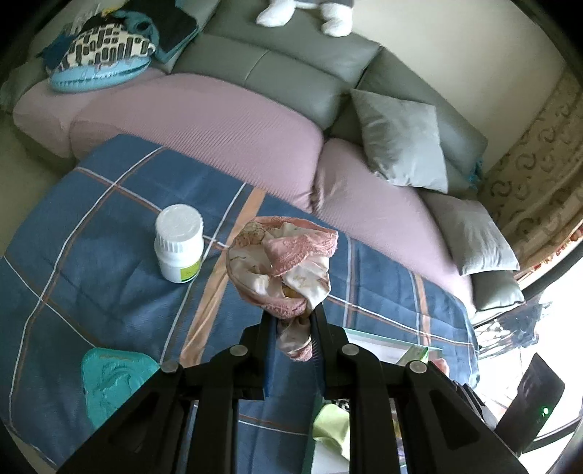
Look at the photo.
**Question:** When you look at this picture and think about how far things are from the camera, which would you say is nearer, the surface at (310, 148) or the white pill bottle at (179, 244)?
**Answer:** Pretty sure it's the white pill bottle at (179, 244).

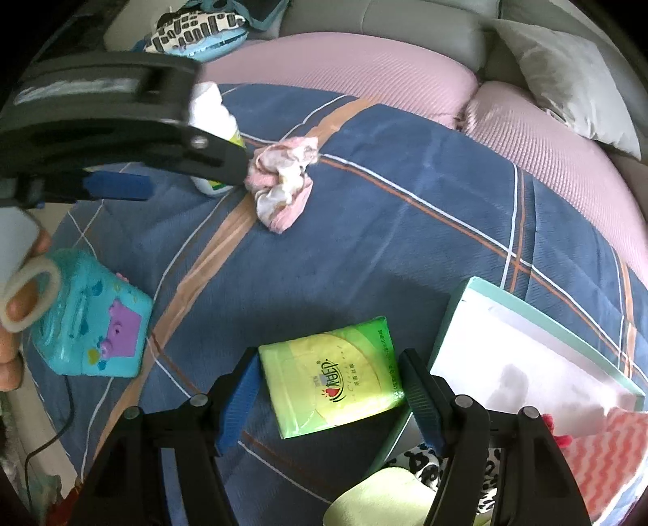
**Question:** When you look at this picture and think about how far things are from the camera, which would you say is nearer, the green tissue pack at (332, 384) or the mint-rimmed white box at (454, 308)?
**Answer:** Pretty sure it's the green tissue pack.

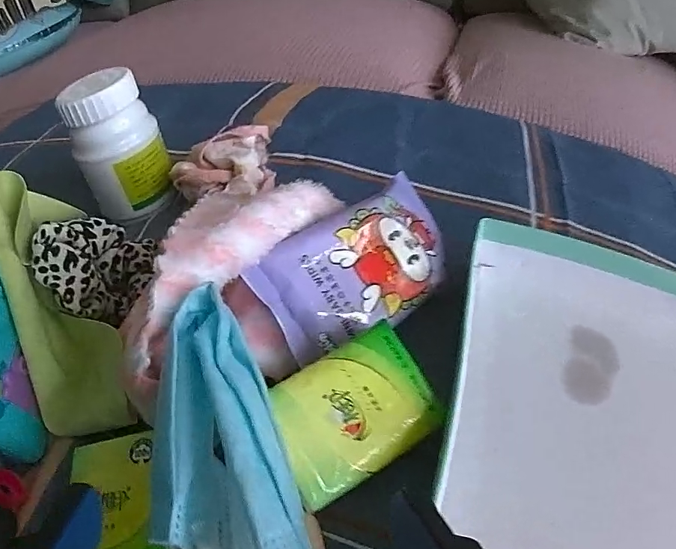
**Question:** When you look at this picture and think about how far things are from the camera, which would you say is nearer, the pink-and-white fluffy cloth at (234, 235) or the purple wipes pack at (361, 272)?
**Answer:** Pretty sure it's the pink-and-white fluffy cloth.

